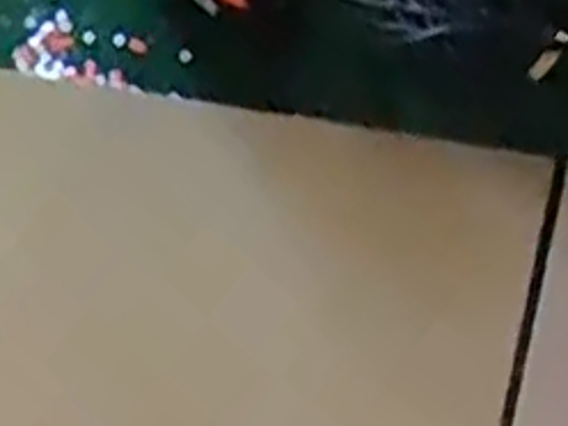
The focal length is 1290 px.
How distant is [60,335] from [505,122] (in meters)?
0.214

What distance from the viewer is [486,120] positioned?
1.765 feet

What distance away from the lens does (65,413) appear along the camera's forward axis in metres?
0.576

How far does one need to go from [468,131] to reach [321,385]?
0.156 m

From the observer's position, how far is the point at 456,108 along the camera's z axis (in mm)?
541

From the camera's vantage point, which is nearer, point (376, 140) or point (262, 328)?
point (376, 140)

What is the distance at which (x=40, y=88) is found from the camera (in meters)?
0.579

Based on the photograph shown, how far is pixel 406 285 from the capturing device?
0.586 m

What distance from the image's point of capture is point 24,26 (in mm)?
612

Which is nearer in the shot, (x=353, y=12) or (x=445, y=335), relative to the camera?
(x=353, y=12)

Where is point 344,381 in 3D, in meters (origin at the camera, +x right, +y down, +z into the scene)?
(0.030, 0.082, 0.627)

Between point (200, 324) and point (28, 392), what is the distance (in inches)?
3.27

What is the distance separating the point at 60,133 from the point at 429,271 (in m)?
0.173

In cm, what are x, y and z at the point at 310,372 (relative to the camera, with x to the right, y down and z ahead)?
(1.3, 7.7, 62.7)

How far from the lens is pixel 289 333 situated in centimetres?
61.6

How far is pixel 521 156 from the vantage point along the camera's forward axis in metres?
0.530

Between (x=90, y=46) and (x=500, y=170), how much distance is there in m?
0.201

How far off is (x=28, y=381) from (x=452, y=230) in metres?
0.193

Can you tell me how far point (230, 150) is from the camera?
565 millimetres

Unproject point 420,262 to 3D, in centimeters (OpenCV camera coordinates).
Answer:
(6.1, 2.2, 57.6)
